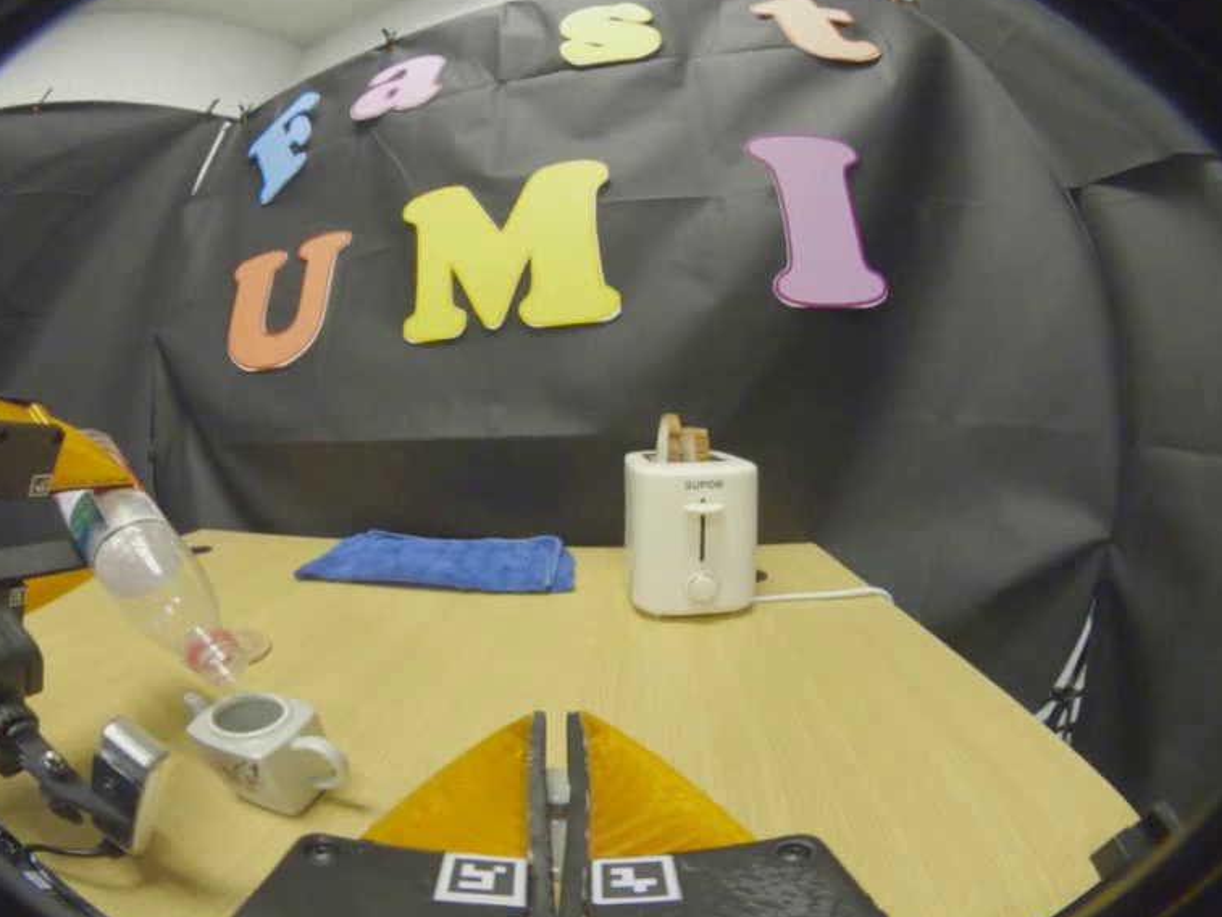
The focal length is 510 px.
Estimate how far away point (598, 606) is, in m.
0.521
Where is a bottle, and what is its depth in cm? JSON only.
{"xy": [160, 602], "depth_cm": 19.1}
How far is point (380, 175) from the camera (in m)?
0.777
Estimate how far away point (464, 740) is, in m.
0.281
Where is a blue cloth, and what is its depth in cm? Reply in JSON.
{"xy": [375, 557], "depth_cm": 63.3}
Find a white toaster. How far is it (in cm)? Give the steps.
Position in the image: (691, 501)
Edges: (625, 533), (756, 533)
Size in the image = 756 - 625 = 131 px
True size ~ 12.5 cm
Distance from the camera = focal length * true size / size in the image = 510 * 12.5 / 131 = 48.7 cm
